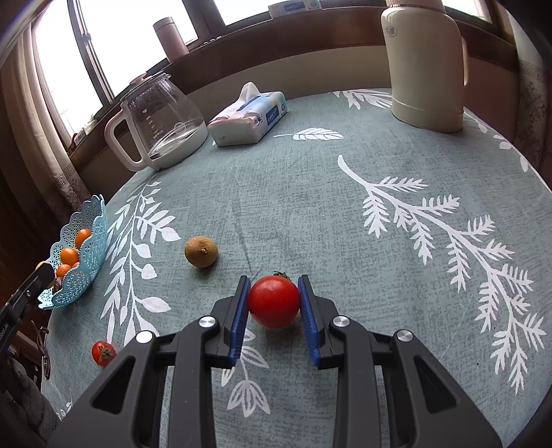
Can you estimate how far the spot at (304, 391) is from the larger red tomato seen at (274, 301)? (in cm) About 5.7 cm
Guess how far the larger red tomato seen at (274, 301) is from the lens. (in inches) About 4.1 in
